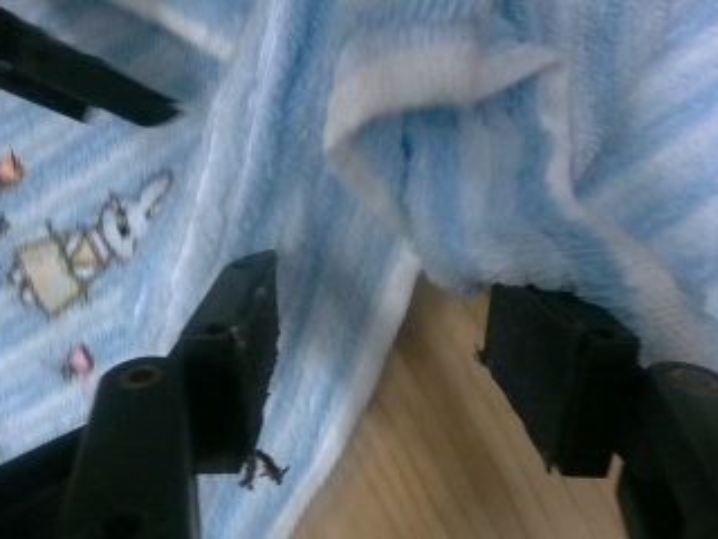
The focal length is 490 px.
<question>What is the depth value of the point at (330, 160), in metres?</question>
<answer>0.109 metres</answer>
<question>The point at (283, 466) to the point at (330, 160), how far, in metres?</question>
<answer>0.084 metres</answer>
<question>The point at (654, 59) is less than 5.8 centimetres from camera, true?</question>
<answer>nope</answer>
